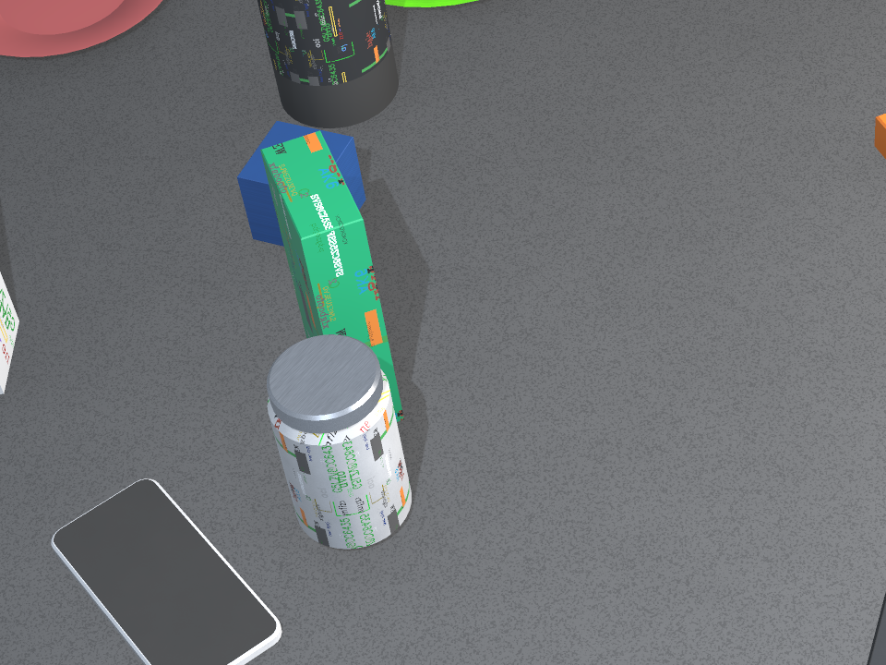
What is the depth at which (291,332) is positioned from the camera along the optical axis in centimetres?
137.5

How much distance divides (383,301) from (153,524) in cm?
22.5

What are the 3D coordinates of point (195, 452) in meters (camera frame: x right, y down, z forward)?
(-0.155, 0.075, 1.313)

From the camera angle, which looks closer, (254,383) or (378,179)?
(254,383)

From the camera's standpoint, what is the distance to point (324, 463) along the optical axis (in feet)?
3.88

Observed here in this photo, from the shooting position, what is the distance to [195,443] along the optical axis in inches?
51.90

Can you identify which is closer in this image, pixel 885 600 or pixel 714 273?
pixel 885 600

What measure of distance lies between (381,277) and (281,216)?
16.4cm

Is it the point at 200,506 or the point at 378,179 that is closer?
the point at 200,506

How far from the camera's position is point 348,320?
1.24 m

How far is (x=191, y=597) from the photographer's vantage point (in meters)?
1.23

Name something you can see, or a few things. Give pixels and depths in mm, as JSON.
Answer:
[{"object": "box", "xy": [327, 248], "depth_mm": 1190}]

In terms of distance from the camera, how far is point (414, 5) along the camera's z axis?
157.2 cm

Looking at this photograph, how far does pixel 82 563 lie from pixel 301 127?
346mm

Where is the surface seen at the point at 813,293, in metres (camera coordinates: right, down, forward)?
(0.237, -0.025, 1.342)

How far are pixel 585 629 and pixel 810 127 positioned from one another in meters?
0.44

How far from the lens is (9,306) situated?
4.567ft

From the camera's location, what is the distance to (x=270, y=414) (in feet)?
3.90
